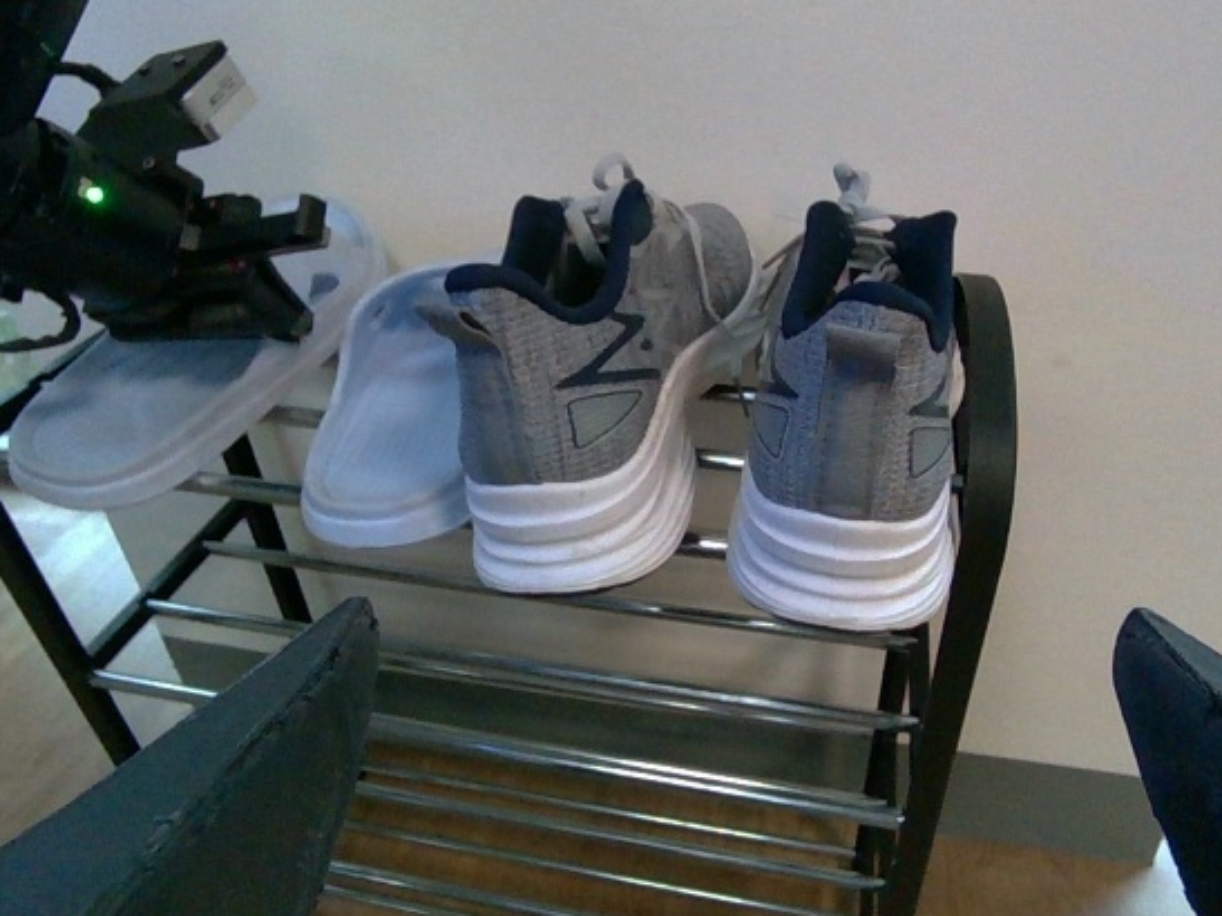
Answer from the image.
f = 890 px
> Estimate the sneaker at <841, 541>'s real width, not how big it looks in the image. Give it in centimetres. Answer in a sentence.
To fit around the sneaker at <841, 541>, the fingers should spread 7 centimetres.
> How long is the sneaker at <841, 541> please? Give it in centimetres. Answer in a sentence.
The physical length of the sneaker at <841, 541> comes to roughly 17 centimetres.
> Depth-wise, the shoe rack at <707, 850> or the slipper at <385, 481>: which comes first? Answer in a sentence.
Of the shoe rack at <707, 850> and the slipper at <385, 481>, the lower depth value goes to the slipper.
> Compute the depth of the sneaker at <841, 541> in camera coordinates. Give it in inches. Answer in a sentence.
Looking through the camera, the sneaker at <841, 541> is about 12 inches away.
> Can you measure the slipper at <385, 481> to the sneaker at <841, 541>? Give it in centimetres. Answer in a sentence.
Going straight from the slipper at <385, 481> to the sneaker at <841, 541> covers 21 centimetres.
